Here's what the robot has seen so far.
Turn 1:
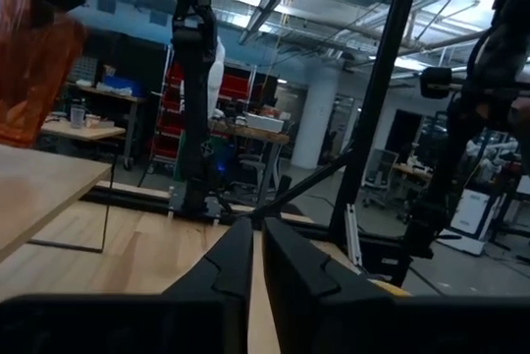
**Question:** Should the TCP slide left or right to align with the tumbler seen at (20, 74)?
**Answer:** Left

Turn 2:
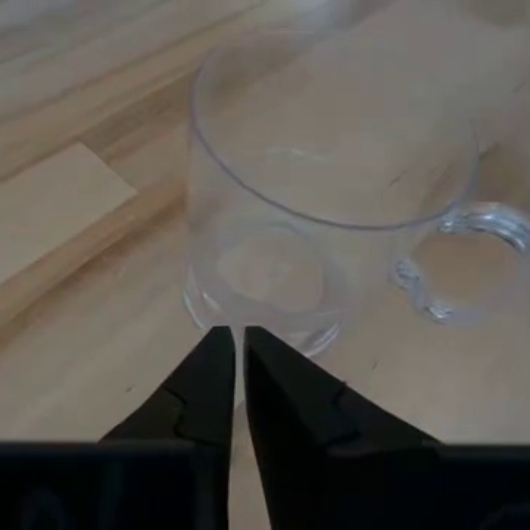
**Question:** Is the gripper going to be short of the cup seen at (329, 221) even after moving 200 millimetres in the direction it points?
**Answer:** No

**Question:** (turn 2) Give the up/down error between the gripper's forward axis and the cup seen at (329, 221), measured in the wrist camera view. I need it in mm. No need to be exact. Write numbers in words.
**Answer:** Seven millimetres up

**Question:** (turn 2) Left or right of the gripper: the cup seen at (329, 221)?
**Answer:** Right

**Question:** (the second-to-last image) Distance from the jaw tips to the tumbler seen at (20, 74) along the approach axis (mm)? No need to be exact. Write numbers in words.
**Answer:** Two hundred eighty-six millimetres

